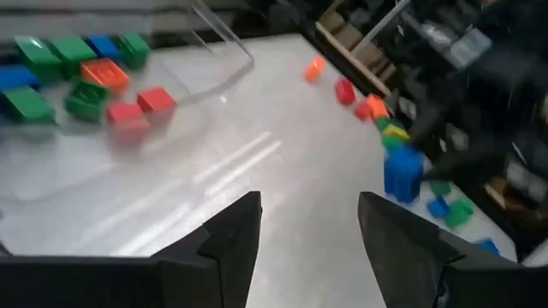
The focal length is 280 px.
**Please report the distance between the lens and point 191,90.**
Maybe 391 mm.

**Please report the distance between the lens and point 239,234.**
Maybe 73 mm.

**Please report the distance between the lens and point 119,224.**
Maybe 244 mm.

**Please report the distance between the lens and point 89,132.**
Maybe 278 mm.

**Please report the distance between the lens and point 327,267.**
Maybe 327 mm.

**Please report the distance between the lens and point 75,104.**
Maybe 264 mm.

